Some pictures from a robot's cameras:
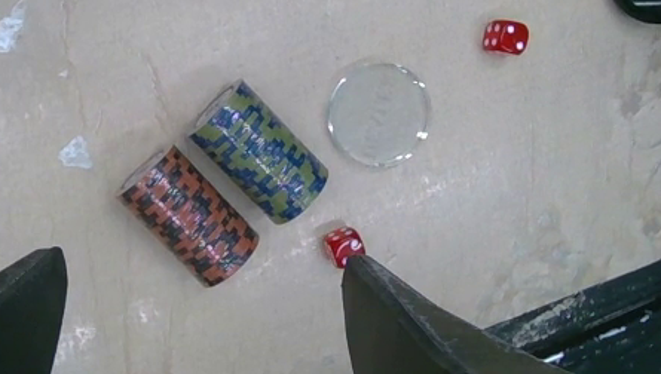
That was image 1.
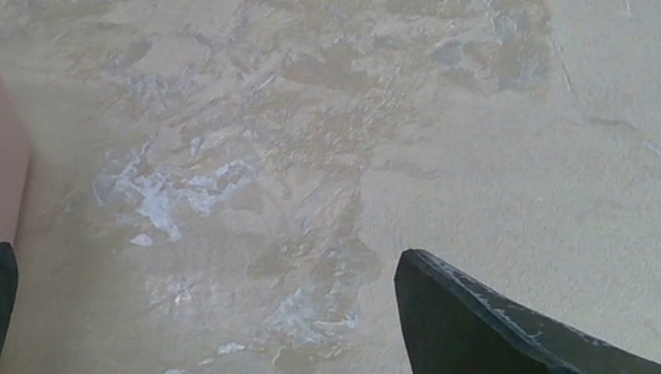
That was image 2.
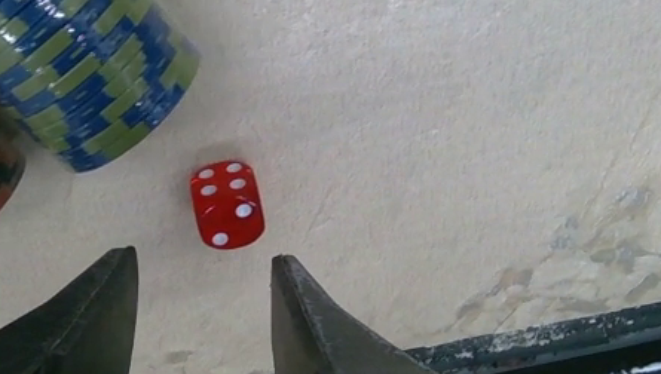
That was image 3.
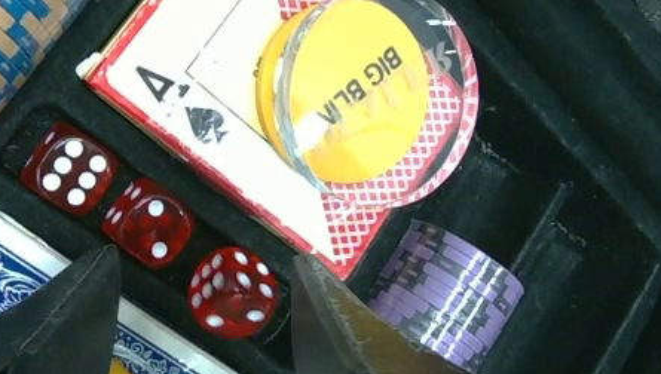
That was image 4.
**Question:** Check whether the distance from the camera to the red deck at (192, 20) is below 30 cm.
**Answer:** yep

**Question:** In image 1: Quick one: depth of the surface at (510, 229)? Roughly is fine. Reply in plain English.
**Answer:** 41 cm.

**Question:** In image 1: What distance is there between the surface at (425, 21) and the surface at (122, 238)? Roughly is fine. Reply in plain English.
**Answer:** About 21 cm, straight-line.

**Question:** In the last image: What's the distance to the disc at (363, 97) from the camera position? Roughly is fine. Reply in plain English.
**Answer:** Its depth is about 17 cm.

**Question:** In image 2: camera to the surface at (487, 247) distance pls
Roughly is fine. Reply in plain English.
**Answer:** About 25 cm from the camera.

